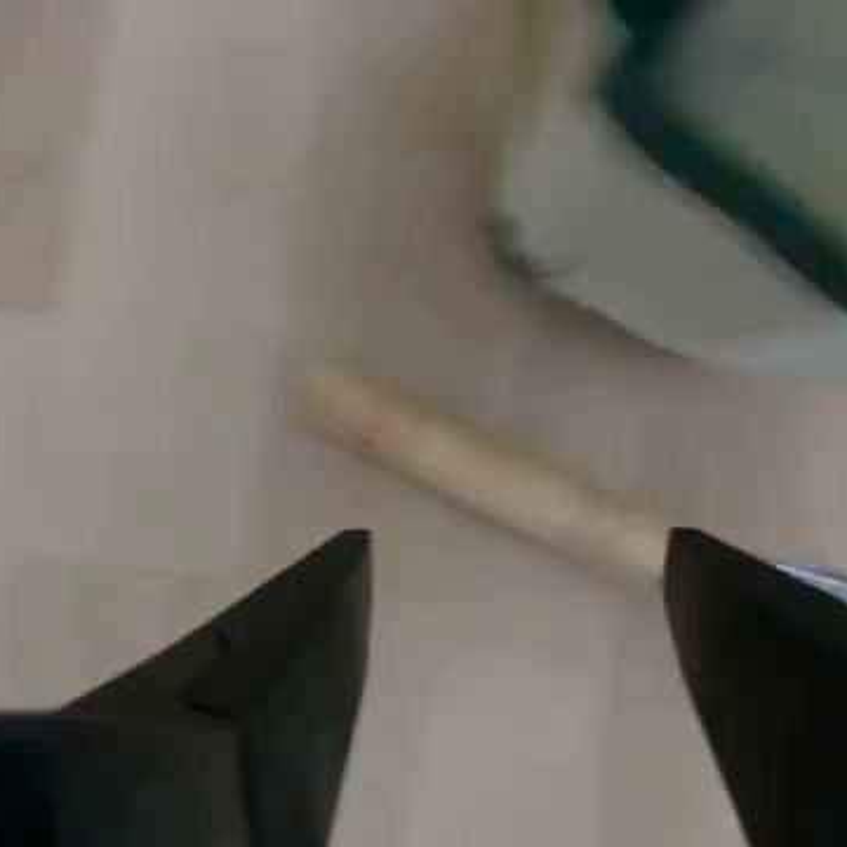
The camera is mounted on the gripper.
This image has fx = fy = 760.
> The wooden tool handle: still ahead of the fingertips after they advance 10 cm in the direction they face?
no
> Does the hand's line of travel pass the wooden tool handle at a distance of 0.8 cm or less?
no
